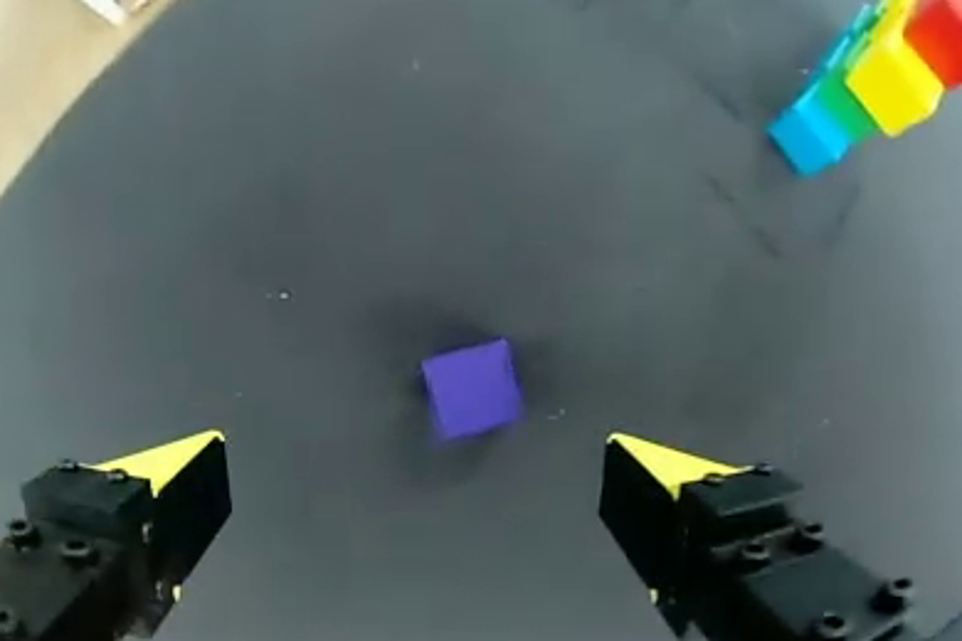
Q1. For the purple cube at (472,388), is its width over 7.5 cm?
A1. nope

